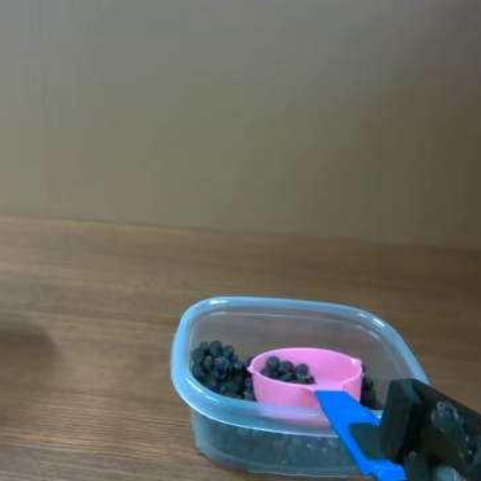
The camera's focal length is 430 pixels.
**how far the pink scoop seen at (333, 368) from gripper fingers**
25.6 cm

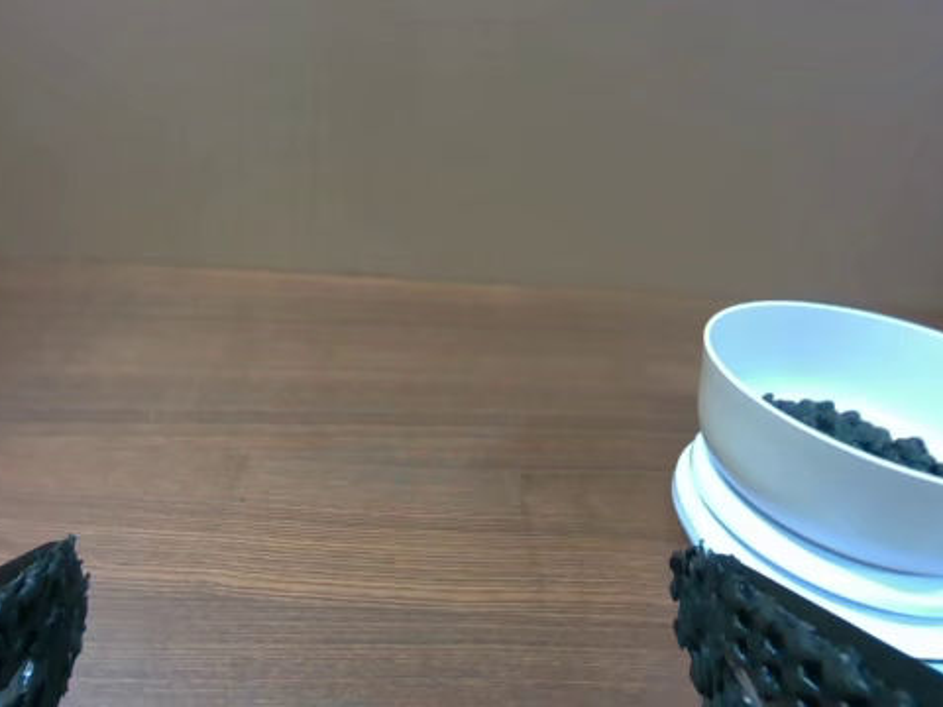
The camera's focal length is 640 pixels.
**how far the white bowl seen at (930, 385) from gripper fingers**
38.4 cm

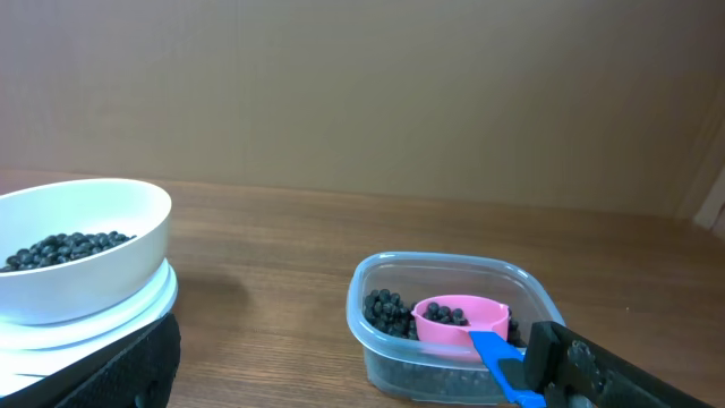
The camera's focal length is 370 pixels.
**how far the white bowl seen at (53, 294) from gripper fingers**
27.0 cm

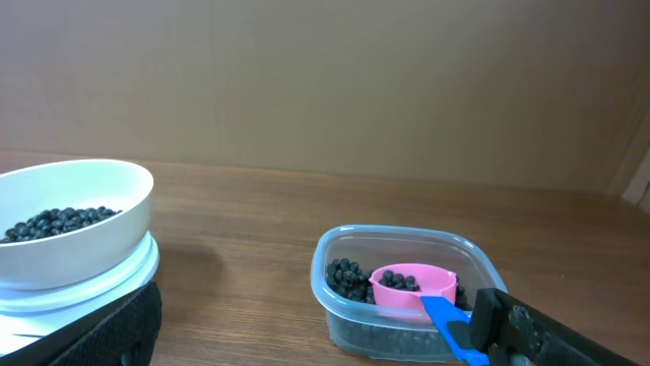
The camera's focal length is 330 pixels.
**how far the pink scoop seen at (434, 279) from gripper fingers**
25.6 cm

